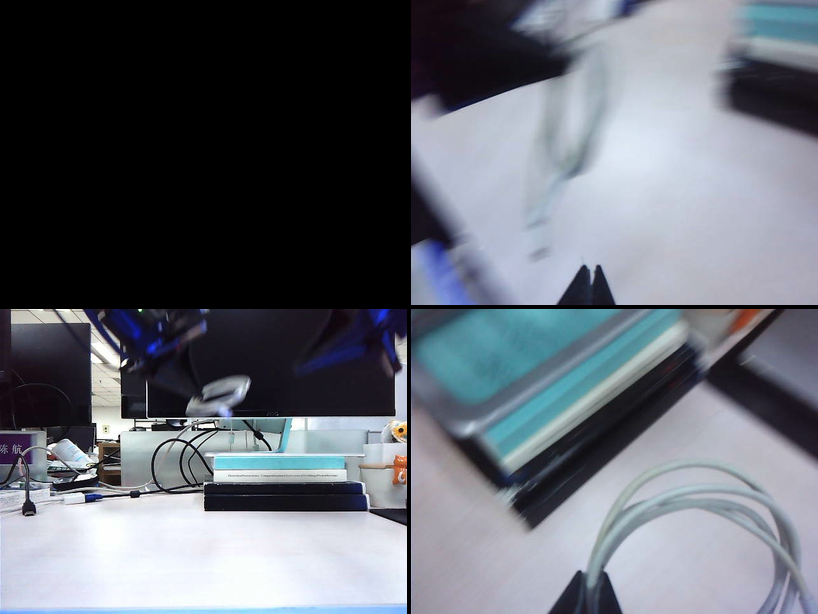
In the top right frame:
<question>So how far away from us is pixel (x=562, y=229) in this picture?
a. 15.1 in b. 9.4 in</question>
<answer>a</answer>
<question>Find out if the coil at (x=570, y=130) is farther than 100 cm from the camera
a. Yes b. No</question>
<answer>b</answer>
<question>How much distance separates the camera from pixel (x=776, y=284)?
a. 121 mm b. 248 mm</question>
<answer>b</answer>
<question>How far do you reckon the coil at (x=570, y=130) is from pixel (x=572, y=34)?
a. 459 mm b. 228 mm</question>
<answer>b</answer>
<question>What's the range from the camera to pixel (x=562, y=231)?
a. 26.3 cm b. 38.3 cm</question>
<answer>b</answer>
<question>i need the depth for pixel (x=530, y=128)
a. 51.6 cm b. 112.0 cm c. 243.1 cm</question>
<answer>a</answer>
